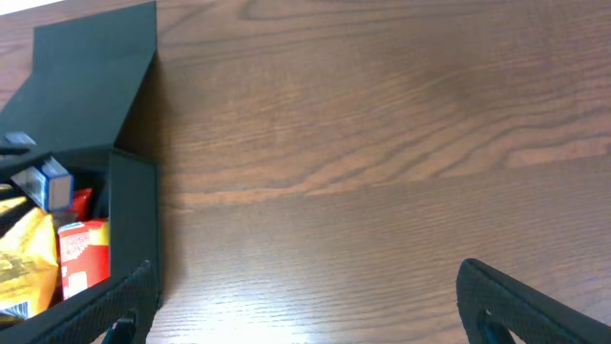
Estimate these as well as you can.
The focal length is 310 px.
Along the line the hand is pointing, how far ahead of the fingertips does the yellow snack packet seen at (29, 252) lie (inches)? 7.5 inches
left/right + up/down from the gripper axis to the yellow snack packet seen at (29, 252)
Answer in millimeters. left: 297 millimeters, then down: 148 millimeters
